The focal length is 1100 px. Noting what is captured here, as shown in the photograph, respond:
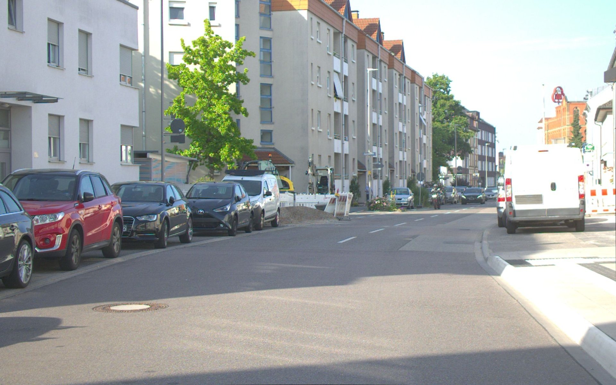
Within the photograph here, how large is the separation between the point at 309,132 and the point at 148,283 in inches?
2015

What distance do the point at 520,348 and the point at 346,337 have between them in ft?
5.25

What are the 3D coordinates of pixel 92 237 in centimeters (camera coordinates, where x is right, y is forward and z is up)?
(-347, 1793, -79)

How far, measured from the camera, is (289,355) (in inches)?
364

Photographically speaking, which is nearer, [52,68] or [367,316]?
[367,316]

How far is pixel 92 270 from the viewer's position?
17642mm

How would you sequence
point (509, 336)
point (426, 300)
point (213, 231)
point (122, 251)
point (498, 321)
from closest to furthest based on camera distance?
point (509, 336), point (498, 321), point (426, 300), point (122, 251), point (213, 231)

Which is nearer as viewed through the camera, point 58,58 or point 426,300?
point 426,300

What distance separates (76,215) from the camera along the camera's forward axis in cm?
1733

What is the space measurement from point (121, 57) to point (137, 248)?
15.3m

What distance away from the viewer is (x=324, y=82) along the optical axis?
6839 cm

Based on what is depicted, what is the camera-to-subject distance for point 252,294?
13.8m

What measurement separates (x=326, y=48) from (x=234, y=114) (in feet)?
45.7

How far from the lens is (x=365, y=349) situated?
953 cm

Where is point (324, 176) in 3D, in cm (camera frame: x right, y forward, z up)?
(102, 6166, 65)

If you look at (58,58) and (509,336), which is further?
(58,58)

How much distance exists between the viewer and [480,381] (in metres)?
8.12

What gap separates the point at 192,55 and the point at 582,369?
5372cm

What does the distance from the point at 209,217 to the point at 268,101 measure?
37247 mm

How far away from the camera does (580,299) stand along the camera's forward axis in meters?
12.0

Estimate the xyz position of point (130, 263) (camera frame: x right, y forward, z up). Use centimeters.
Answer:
(-305, 1913, -129)

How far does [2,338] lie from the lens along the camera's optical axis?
10.3 meters

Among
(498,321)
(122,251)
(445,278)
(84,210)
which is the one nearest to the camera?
(498,321)
